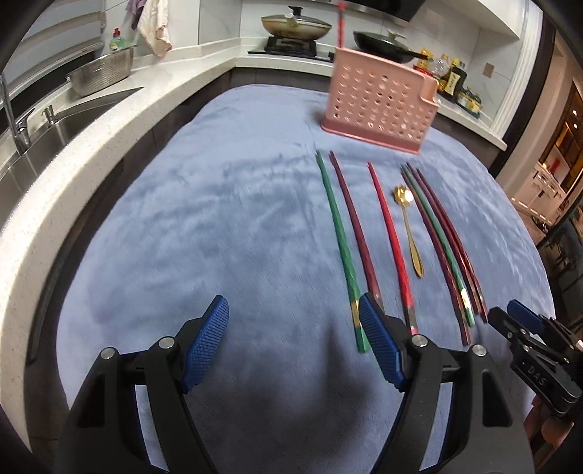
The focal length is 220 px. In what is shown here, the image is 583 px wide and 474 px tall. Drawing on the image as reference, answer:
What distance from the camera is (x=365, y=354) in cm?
14.0

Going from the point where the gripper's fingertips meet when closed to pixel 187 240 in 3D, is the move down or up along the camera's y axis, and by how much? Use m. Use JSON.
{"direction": "up", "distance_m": 0.032}

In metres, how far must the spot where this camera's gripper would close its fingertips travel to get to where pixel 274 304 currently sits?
0.032

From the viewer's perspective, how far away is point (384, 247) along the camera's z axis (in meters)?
0.201

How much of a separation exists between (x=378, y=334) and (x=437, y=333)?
11.5cm

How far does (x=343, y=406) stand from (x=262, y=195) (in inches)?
7.72

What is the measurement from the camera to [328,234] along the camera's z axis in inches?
7.87

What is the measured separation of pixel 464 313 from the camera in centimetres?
15.9

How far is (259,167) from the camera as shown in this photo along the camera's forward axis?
0.815 ft

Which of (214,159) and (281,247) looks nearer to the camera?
(281,247)

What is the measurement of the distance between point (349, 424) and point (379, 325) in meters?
0.090

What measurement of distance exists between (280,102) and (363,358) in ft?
1.511

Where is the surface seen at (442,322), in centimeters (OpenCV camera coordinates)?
(13.4, 7.7, 15.7)

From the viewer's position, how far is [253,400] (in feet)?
0.375

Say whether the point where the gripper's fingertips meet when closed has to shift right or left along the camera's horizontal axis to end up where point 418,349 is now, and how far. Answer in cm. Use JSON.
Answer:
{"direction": "right", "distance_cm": 4.7}

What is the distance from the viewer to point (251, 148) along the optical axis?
0.899ft

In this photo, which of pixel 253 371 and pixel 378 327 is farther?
pixel 253 371

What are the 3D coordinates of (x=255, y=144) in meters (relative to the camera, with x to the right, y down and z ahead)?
(-0.049, -0.123, 0.280)

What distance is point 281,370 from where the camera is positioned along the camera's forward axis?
5.08 inches

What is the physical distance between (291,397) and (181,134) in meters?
0.370

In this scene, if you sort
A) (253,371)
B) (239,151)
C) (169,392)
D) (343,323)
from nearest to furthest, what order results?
(169,392), (253,371), (343,323), (239,151)

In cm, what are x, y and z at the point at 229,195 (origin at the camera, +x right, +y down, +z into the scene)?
(-6.1, -4.0, 21.3)

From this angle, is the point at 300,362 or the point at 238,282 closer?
the point at 300,362

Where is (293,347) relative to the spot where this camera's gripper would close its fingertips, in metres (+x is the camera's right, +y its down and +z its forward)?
(0.001, 0.040, 0.009)

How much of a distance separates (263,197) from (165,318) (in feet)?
0.467

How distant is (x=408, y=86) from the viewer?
0.246 meters

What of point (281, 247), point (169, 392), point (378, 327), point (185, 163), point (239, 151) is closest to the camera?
point (169, 392)
